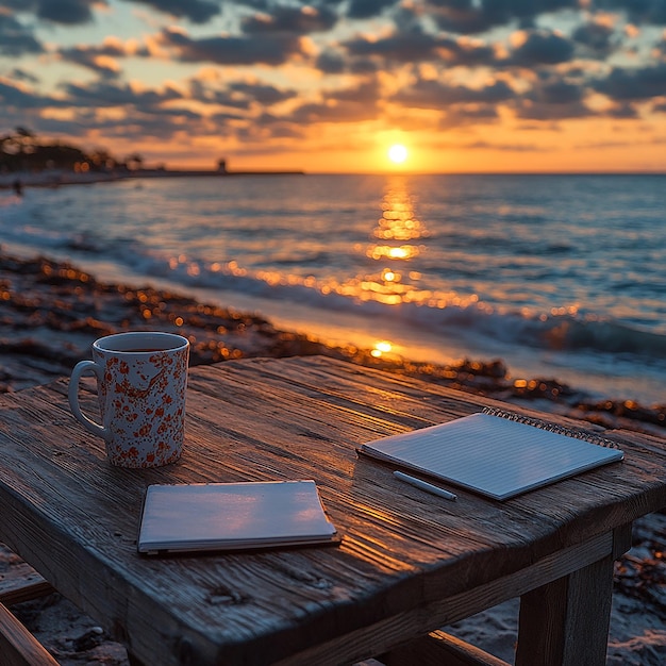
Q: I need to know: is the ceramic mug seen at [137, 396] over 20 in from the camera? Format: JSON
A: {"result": true}
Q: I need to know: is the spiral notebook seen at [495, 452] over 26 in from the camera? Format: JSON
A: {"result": true}
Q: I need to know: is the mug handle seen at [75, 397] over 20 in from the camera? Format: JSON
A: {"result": true}
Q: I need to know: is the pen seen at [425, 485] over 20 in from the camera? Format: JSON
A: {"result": true}
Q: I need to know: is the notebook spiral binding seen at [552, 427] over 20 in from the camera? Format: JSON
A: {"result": true}
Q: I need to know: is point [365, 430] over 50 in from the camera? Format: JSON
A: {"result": false}
